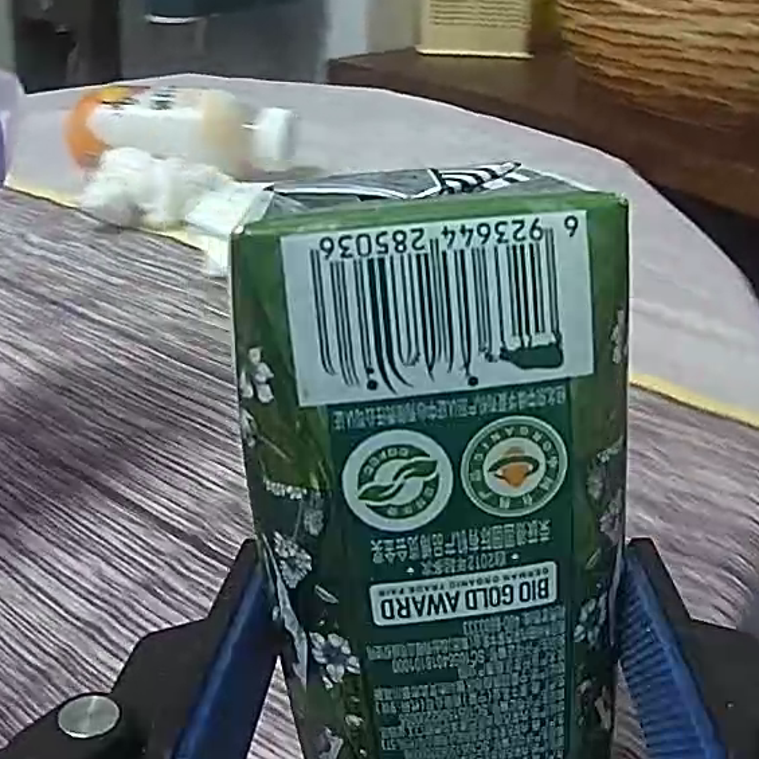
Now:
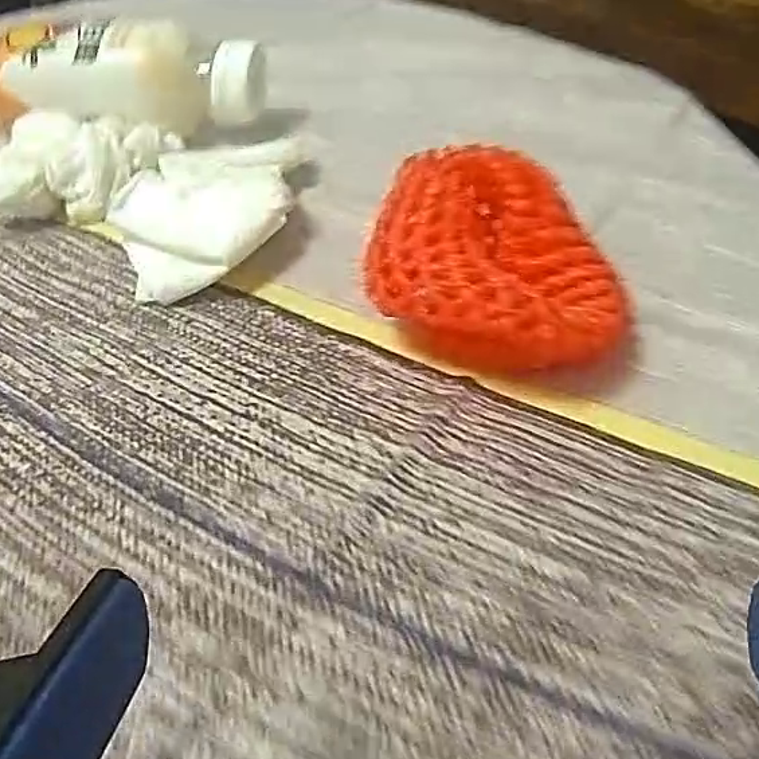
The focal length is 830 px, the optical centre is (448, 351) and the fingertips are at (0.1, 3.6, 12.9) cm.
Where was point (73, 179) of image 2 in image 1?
[150, 197]
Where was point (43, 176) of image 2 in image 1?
[128, 192]
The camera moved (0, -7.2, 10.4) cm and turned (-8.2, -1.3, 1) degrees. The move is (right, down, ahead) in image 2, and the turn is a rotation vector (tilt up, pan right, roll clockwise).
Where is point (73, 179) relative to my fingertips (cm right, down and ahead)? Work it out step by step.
Match in image 1: (150, 197)
Lens distortion: significant, but it mostly cancels in the depth
Corrected for the turn = (150, 197) rotated by (8.2, 1.3, -1) degrees = (157, 77)
Shift in y = 77 - 179 = -102 px
Pixels from centre = 77 - 351 = -274 px
Depth = (focal length × move down - pixels from centre × move ahead) / shift = (830 × (-7.2) - (-274) × 10.4) / (-102) = (-5976 - (-2849.6)) / (-102) = -3126.4 / (-102) = 30.7 cm
Right of the camera ≈ -15.2 cm
Down from the camera ≈ -7.0 cm
Offset = (right, down, depth) - fingertips = (-15.2, -7.0, 30.7) - (0.1, 3.6, 12.9) = (-15.3, -10.6, 17.8) cm
Between the fingers? no
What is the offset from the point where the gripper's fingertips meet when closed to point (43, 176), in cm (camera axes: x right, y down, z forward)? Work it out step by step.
Match in image 1: (128, 192)
Lens distortion: significant, but it mostly cancels in the depth
Corrected for the turn = (128, 192) rotated by (8.2, 1.3, -1) degrees = (134, 72)
Shift in y = 72 - 176 = -104 px
Pixels from centre = 72 - 351 = -279 px
Depth = (focal length × move down - pixels from centre × move ahead) / shift = (830 × (-7.2) - (-279) × 10.4) / (-104) = (-5976 - (-2901.6)) / (-104) = -3074.4 / (-104) = 29.6 cm
Right of the camera ≈ -16.1 cm
Down from the camera ≈ -6.9 cm
Offset = (right, down, depth) - fingertips = (-16.1, -6.9, 29.6) - (0.1, 3.6, 12.9) = (-16.2, -10.5, 16.7) cm
Between the fingers? no
